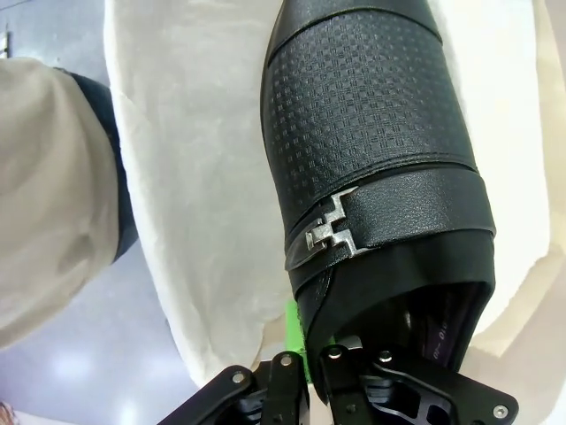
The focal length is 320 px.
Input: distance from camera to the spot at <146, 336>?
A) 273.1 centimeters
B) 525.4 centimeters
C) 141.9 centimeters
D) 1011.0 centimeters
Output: C
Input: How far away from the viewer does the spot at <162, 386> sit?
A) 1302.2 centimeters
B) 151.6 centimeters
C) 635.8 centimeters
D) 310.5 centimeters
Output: B
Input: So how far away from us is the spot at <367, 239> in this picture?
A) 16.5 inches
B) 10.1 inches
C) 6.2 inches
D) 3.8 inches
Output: D
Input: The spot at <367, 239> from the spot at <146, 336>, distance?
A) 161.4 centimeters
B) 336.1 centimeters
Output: A
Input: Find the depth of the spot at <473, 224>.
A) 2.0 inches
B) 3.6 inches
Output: B
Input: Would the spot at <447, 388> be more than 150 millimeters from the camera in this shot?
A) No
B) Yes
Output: A
